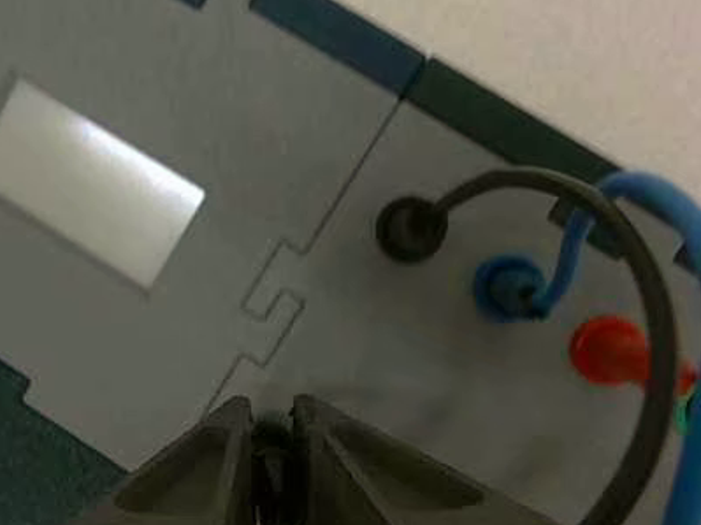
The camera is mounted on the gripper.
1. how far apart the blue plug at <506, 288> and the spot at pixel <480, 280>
It comes to 0.5 cm.
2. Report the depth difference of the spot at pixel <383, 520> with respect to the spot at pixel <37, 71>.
I'd say -7.1 cm.
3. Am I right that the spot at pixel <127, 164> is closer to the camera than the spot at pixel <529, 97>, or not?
Yes
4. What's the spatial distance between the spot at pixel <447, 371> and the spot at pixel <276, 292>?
Approximately 3.9 cm.
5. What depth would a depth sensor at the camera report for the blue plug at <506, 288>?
15.5 cm.
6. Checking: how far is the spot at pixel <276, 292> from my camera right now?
Close to 15.8 cm.
